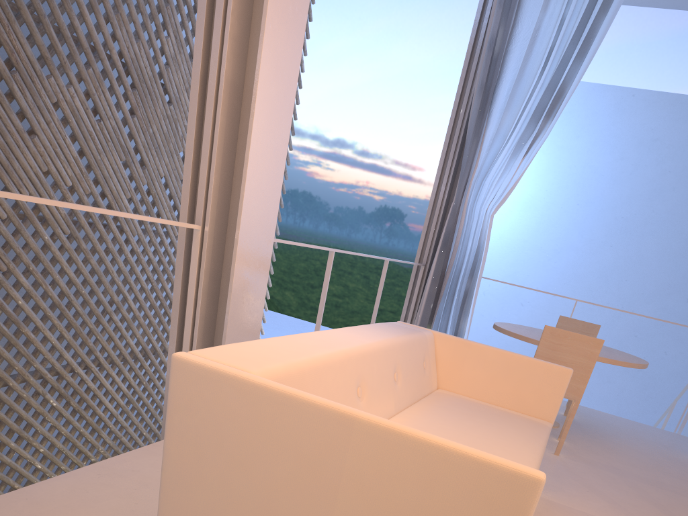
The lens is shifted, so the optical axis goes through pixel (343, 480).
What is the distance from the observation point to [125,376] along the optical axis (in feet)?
11.6

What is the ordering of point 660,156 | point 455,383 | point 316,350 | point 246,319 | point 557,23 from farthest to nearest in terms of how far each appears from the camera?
point 660,156, point 557,23, point 455,383, point 246,319, point 316,350

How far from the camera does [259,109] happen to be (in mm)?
1107

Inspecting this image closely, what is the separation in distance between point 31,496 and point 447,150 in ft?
8.35

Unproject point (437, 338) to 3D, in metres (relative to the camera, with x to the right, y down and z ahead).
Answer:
(0.26, -0.39, 1.53)

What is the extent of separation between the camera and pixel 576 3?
231 cm

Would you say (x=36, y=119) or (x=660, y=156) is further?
(x=660, y=156)

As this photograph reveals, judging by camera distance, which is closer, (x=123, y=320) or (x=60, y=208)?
(x=60, y=208)

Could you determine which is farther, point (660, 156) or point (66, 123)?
point (660, 156)

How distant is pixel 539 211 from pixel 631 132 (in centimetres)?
139

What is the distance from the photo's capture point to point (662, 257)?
756cm

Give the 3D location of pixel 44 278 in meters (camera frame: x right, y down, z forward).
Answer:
(-1.49, -1.00, 2.75)

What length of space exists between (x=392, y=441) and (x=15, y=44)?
105 inches

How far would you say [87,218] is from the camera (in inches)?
114

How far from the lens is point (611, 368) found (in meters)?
8.21

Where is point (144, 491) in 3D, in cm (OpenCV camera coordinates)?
(-39, 2, 109)

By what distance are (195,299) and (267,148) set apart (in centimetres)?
36

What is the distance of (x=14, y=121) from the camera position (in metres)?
2.30

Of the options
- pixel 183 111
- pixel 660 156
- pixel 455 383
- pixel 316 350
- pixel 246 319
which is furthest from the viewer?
pixel 660 156

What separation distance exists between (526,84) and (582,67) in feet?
0.76

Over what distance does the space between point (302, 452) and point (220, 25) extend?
945 mm

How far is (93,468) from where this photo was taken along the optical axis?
113cm

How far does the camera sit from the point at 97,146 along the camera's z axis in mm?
2740
